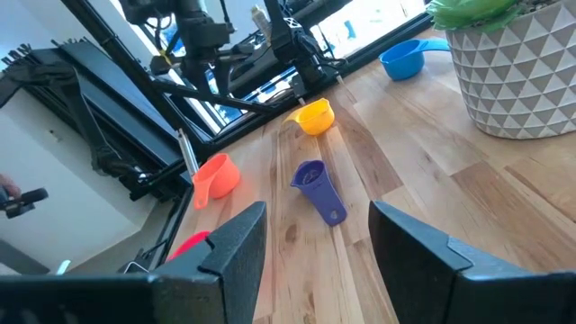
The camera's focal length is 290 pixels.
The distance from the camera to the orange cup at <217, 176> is 55.9 centimetres.
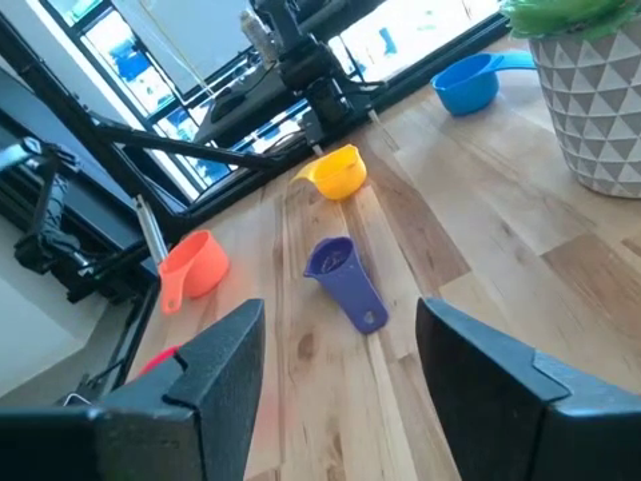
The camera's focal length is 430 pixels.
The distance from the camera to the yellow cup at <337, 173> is 53.7 centimetres.
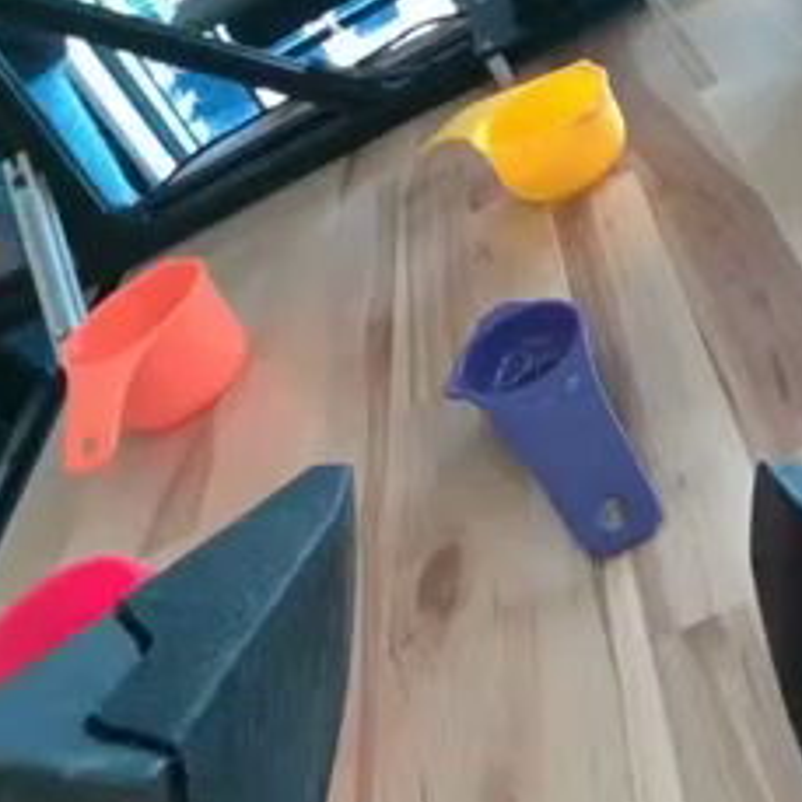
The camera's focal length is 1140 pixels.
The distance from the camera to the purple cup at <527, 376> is 43.8 centimetres.
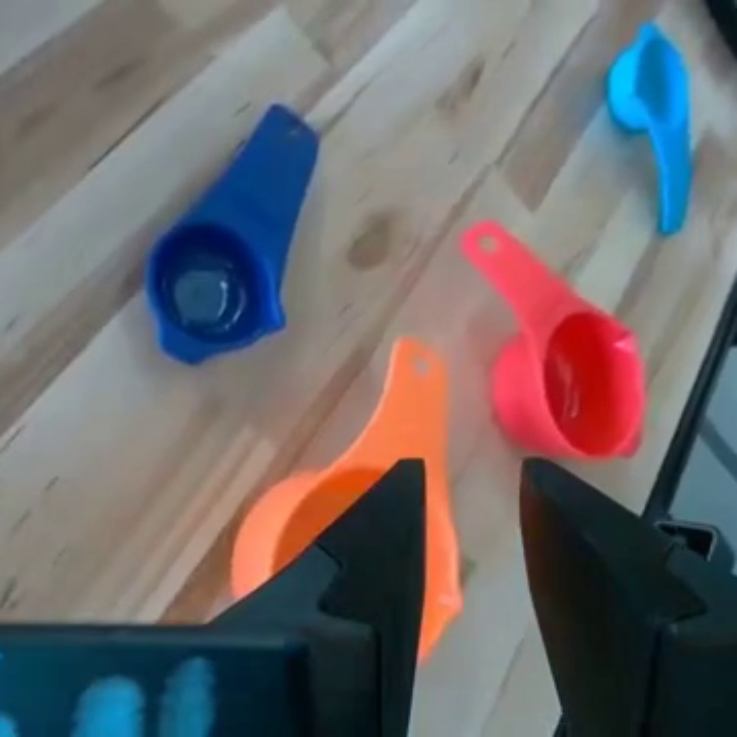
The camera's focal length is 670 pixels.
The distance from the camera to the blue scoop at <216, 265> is 27.8 centimetres.
